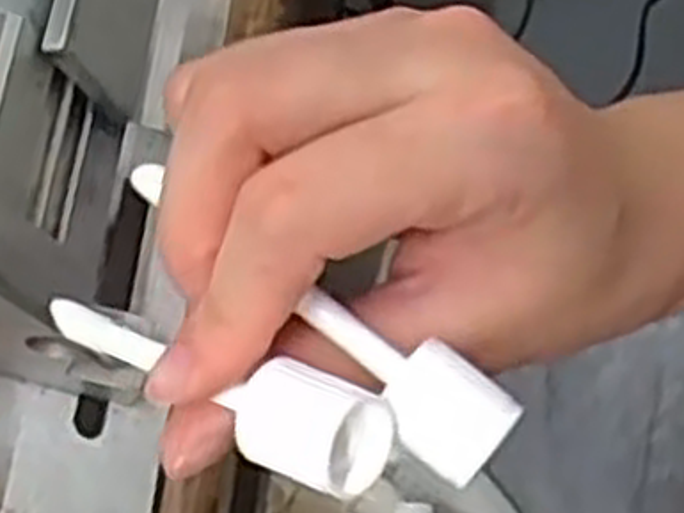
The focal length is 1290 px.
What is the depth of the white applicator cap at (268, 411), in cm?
23.8
